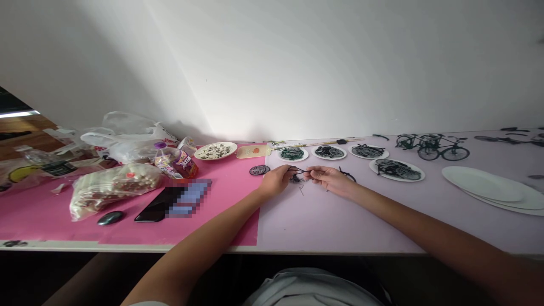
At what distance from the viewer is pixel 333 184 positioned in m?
0.358

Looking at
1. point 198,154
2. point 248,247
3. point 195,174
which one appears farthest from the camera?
point 198,154

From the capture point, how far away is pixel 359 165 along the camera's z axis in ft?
1.679

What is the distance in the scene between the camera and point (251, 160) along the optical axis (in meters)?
0.621

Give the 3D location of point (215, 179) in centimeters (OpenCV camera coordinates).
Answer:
(-21.1, 13.3, 51.2)

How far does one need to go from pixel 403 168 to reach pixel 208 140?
932mm

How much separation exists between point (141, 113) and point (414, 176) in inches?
49.19

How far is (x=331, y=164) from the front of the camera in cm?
53.2

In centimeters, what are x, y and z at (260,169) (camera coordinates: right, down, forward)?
(-4.0, 8.5, 53.0)

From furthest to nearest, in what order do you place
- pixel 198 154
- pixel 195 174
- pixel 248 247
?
pixel 198 154, pixel 195 174, pixel 248 247

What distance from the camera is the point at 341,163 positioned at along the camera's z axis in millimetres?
538

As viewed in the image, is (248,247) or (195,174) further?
(195,174)

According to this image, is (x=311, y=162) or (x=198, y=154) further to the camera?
(x=198, y=154)

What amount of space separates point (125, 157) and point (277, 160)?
64.6 cm

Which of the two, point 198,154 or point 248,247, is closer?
point 248,247

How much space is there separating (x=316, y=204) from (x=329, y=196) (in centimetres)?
5.4

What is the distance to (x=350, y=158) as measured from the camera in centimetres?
55.9

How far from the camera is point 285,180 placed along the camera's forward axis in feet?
1.273

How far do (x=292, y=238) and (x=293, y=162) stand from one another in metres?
0.337

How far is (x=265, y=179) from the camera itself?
383mm

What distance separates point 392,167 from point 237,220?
55.8 centimetres

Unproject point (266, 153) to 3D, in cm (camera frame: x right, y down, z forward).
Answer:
(-2.2, -0.2, 66.0)

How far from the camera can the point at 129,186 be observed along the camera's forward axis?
44.2cm
